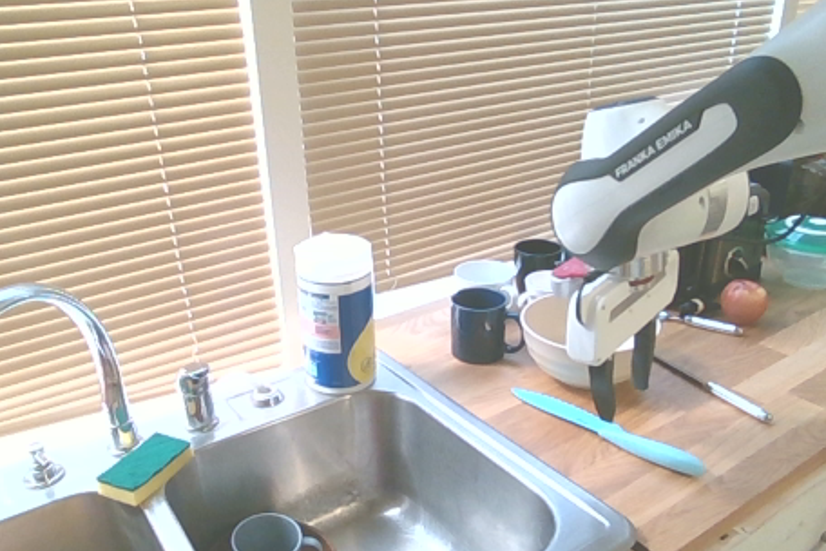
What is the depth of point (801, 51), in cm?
45.3
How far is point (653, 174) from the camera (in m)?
0.549
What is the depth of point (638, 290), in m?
0.788
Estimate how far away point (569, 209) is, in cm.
62.7
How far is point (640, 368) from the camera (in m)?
0.861
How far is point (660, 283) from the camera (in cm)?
82.1
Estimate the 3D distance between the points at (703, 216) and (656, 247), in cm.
4.8
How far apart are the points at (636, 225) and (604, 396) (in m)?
0.276
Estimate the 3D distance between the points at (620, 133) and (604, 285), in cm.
15.4
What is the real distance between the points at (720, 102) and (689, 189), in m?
0.067
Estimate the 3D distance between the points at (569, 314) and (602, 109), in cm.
20.5
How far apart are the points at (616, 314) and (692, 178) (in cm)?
25.9
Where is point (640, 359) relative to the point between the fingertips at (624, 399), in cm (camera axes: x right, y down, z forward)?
2.3, -4.6, 1.1
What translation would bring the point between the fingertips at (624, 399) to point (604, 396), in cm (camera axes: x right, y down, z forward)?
-4.0, -1.1, -4.8
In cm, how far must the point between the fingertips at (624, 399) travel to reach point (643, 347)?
6.6
